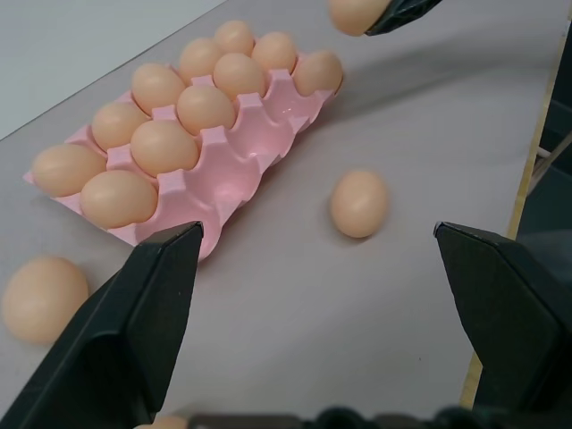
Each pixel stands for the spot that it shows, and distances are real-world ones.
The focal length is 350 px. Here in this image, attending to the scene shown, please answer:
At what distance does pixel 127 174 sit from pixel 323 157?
0.142 m

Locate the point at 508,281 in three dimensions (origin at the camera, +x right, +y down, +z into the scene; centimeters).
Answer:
(4.5, 1.3, 7.1)

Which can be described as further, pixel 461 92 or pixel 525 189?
pixel 461 92

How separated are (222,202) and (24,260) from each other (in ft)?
0.427

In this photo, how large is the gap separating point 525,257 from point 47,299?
19.9 cm

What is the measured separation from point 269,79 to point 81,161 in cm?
15.1

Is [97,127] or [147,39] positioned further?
[147,39]

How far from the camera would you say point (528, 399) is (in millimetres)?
64

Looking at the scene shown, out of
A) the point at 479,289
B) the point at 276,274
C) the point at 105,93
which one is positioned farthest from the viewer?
the point at 105,93

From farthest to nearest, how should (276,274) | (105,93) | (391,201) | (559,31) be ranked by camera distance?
(559,31) → (105,93) → (391,201) → (276,274)

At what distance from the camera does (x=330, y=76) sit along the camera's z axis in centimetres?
28.2

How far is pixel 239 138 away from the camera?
252 mm

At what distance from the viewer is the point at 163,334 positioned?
0.071 m

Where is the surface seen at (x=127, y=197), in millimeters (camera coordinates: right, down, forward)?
(-92, -11, 202)

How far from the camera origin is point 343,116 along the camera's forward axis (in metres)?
0.304

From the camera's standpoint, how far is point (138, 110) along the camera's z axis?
0.245 m

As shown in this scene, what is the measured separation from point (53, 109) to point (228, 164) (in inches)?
7.19

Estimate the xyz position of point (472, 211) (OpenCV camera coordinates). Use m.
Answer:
(0.131, -0.004, 0.248)

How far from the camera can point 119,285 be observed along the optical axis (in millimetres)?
66

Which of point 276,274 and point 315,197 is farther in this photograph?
point 315,197

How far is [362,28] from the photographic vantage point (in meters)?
0.223

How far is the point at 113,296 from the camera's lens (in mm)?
64

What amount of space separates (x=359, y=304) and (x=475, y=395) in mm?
74
